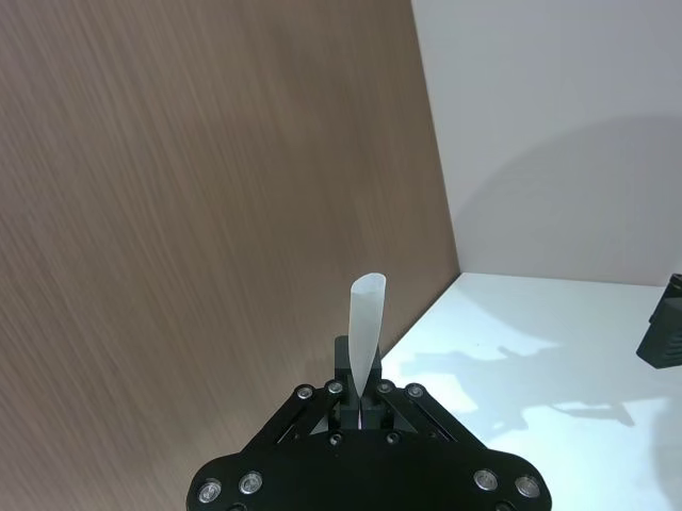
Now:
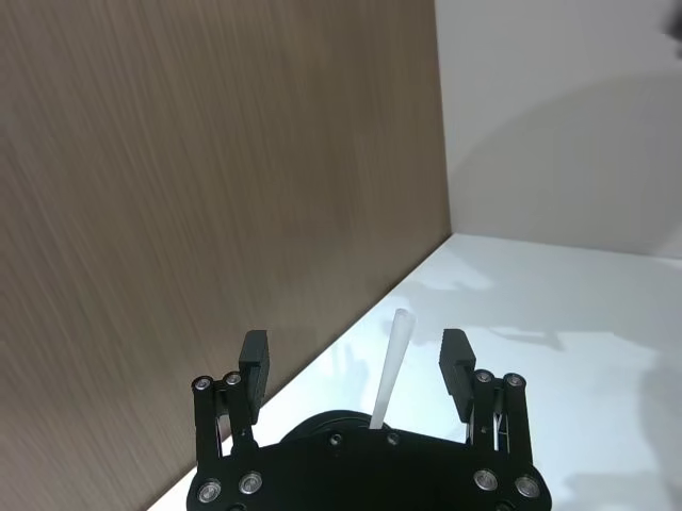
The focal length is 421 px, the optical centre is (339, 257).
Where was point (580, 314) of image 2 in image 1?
[590, 353]
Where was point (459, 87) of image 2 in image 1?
[453, 136]
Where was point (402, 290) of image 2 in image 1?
[413, 332]
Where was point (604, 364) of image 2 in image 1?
[616, 406]
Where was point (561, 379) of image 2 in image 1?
[572, 424]
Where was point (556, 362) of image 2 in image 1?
[567, 406]
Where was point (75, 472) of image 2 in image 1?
out of view
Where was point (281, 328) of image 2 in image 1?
[296, 386]
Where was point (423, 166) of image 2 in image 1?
[425, 212]
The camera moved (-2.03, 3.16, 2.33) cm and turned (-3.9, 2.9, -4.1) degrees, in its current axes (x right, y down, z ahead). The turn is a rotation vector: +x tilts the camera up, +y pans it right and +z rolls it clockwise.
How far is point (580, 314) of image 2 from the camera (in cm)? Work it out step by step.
Same point in image 1: (590, 353)
Lens distortion: small
Without the rotation = (590, 353) rotated by (3.9, -2.9, 4.1) degrees = (553, 337)
Disparity in x = 553 - 580 = -27 px
Pixels from centre = 553 - 339 = 214 px
Depth = (focal length * move right - pixels from centre * move ahead) / disparity = (421 * (-2.03) - 214 * 2.33) / (-27) = (-854.63 - 498.62) / (-27) = -1353.25 / (-27) = 50.1 cm
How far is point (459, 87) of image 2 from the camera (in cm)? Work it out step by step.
Same point in image 1: (453, 136)
Lens distortion: small
Without the rotation = (453, 136) rotated by (3.9, -2.9, 4.1) degrees = (442, 114)
Disparity in y = 114 - 87 = 27 px
Pixels from centre = 114 - 257 = -143 px
Depth = (focal length * move down - pixels from centre * move ahead) / disparity = (421 * 3.16 - (-143) * 2.33) / 27 = (1330.36 - (-333.19)) / 27 = 1663.55 / 27 = 61.6 cm
